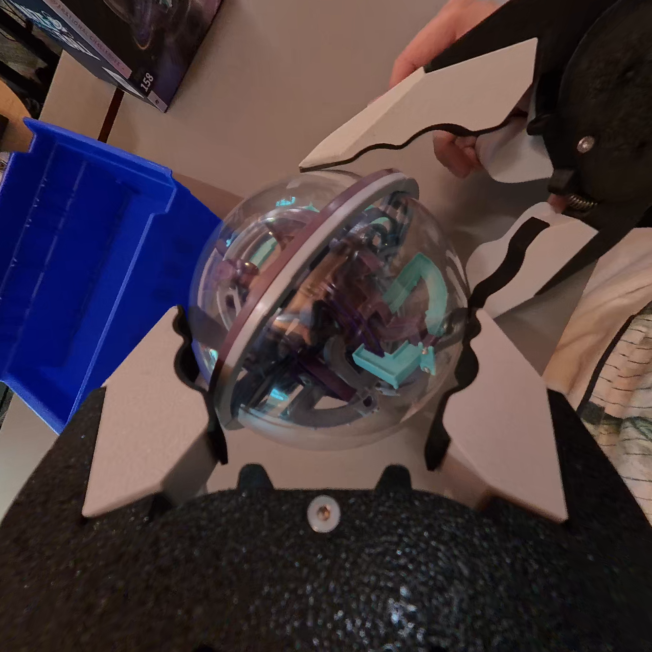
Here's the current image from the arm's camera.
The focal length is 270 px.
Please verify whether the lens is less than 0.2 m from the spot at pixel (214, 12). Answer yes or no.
no
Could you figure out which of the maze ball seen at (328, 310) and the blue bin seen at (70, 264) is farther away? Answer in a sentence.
The blue bin is the more distant one.
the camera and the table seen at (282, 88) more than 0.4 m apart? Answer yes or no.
no
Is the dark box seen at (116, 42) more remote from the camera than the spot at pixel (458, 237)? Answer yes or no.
yes
